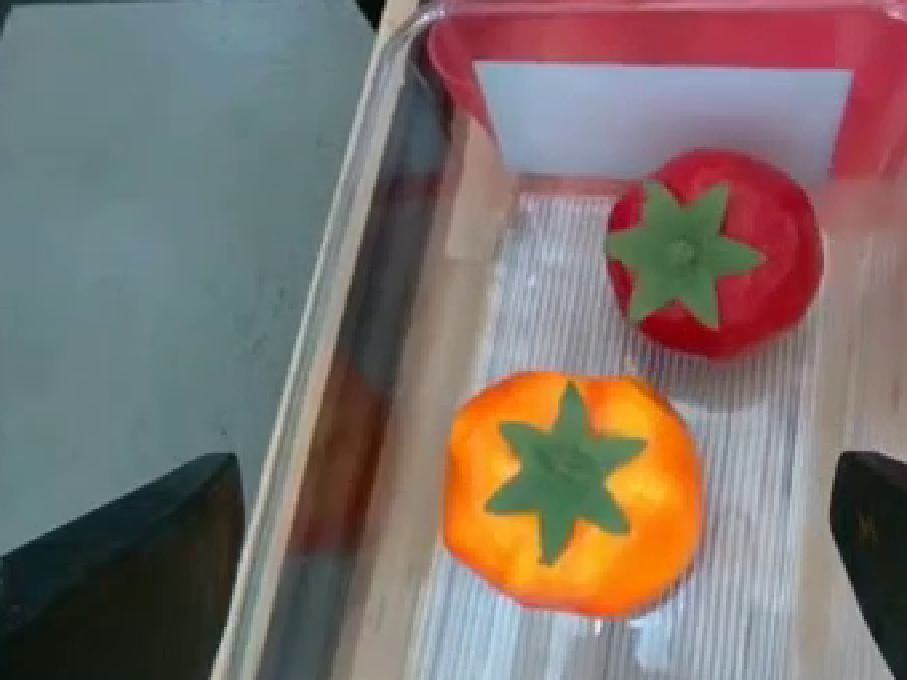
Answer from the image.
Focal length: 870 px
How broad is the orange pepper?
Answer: Just about 73 mm.
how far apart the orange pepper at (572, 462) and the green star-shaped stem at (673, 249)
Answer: It's about 70 mm.
